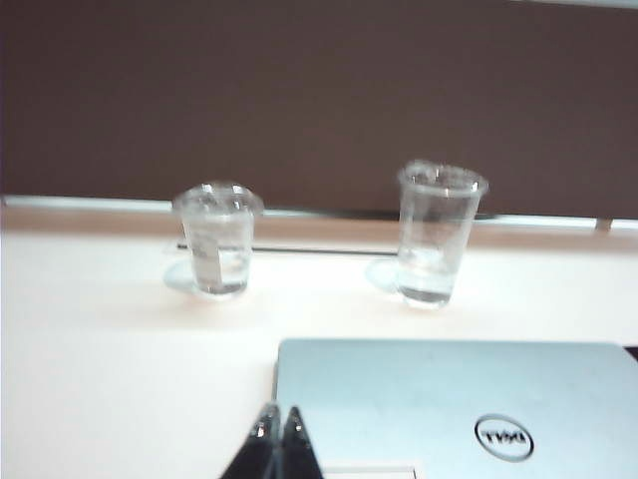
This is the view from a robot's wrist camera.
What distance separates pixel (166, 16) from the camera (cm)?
61.0 centimetres.
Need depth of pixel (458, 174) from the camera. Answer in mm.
501 millimetres.
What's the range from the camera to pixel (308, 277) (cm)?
56.7 centimetres.
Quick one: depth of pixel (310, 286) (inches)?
21.6 inches.
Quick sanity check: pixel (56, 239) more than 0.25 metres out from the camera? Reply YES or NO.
YES.
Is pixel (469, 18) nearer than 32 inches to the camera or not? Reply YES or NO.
YES.
